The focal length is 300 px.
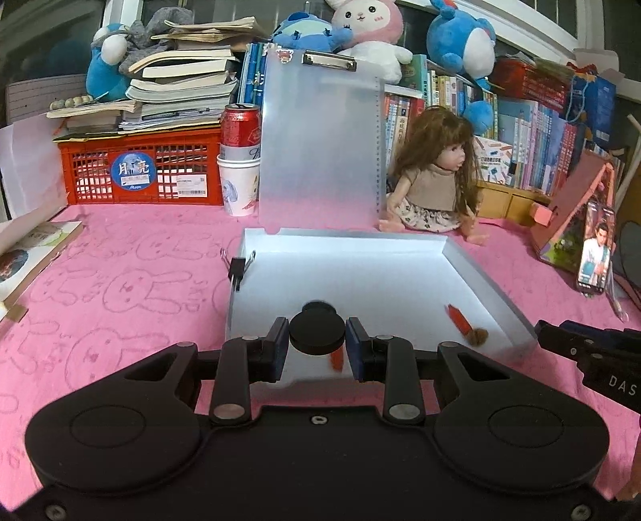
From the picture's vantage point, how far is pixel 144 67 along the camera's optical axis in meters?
0.382

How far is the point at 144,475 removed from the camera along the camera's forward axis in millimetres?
35

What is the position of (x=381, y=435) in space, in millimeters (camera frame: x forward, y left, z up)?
(53, -13, -38)

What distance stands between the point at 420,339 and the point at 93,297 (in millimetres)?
360

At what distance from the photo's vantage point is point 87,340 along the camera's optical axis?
0.708ft

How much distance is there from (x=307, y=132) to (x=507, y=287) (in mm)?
409

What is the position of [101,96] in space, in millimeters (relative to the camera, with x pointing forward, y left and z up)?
(415, 430, 308)

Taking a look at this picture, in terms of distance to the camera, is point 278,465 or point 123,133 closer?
point 278,465

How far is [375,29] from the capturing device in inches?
19.40

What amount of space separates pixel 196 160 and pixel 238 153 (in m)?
0.117

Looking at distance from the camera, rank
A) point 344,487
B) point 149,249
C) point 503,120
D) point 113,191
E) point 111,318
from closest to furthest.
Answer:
point 344,487, point 111,318, point 149,249, point 113,191, point 503,120

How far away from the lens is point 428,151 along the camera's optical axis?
46.5cm

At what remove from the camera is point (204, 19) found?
0.555 metres

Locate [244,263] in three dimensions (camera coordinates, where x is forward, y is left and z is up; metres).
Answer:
(0.303, 0.077, -0.012)

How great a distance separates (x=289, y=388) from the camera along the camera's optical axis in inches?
7.69

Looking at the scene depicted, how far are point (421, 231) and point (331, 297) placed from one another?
0.277m

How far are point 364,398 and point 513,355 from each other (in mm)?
156

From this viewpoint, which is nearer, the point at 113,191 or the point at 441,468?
the point at 441,468

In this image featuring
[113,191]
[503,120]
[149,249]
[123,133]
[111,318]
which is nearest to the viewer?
[111,318]

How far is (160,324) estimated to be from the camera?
258 millimetres

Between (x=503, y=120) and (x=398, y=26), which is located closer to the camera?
(x=398, y=26)

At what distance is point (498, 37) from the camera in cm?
55.1

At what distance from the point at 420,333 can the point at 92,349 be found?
0.325 metres
